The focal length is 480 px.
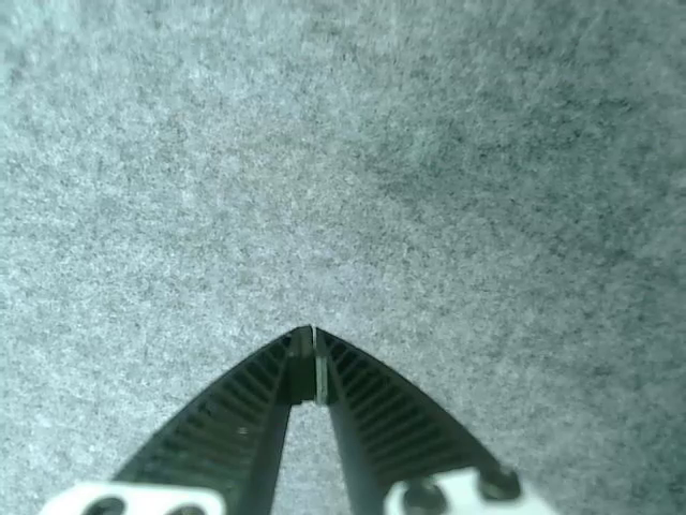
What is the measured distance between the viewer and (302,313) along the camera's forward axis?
197 millimetres

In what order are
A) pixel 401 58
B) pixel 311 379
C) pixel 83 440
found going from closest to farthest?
pixel 311 379 → pixel 401 58 → pixel 83 440

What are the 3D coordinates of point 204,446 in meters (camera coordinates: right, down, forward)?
(-0.025, 0.034, 0.087)

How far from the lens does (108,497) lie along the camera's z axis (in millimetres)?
74

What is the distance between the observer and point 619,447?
0.21 m

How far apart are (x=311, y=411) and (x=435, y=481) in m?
0.14

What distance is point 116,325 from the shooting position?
0.662 feet

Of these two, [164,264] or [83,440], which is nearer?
[164,264]

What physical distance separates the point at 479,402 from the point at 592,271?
0.229ft

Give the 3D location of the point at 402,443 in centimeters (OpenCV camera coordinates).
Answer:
(1.1, 3.4, 8.9)

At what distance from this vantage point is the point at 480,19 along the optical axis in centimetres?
16.6

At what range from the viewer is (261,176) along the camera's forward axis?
0.18 m

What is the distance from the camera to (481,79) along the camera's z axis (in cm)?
17.0

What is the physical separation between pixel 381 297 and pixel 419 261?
0.070ft

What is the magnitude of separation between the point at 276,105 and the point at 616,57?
0.391 feet

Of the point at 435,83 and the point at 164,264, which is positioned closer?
the point at 435,83

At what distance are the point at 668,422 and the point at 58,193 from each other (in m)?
0.27

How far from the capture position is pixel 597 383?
201 millimetres

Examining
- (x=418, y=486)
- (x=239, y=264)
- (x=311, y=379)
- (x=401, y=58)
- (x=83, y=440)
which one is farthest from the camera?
(x=83, y=440)

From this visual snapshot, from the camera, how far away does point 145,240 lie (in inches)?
7.54

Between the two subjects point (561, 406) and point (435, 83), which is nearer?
point (435, 83)

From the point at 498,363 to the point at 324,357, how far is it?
0.352 ft

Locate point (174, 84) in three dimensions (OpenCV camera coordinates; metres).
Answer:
(-0.060, -0.062, 0.174)
